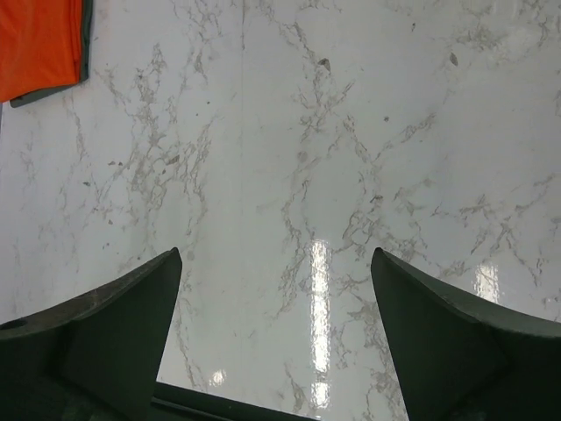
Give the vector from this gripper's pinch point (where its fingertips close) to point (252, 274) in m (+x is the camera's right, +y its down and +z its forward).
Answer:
(-0.030, 0.053, 0.254)

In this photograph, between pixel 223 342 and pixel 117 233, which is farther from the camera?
pixel 117 233

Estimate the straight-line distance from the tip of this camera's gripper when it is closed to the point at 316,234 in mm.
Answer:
226

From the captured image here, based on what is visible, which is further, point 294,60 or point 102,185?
point 102,185

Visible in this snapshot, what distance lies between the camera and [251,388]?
0.391 m

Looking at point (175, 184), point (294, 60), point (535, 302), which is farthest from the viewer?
point (175, 184)

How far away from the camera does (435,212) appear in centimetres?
32.0

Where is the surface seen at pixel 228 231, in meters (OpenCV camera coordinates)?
(-0.062, 0.024, 0.422)

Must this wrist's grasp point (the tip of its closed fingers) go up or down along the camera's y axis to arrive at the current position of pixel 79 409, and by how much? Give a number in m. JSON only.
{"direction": "down", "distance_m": 0.024}

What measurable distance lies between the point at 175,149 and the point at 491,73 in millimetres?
376

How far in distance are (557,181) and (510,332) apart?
11.44 inches

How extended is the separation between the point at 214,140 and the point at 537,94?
0.342m

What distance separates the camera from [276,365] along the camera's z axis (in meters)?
0.380

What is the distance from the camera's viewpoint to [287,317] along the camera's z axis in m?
0.378

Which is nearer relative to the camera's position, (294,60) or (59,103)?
(294,60)

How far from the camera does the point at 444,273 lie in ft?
1.026

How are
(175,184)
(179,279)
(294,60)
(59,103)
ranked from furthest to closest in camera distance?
(59,103) → (175,184) → (294,60) → (179,279)

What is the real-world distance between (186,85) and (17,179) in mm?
428

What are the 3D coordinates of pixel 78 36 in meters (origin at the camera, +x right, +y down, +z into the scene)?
(-0.333, -0.290, 0.562)

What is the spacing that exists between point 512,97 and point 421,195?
0.373 ft

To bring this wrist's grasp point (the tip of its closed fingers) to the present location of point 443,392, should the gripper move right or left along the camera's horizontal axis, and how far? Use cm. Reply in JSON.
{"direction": "right", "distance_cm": 4.4}

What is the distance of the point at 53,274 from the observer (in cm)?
57.4

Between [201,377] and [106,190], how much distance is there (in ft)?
1.028

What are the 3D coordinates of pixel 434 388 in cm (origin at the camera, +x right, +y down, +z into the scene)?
(4.2, 4.8, 9.2)

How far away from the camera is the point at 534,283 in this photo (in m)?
0.282

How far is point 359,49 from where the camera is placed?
366mm

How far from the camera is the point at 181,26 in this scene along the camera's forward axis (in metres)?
0.489
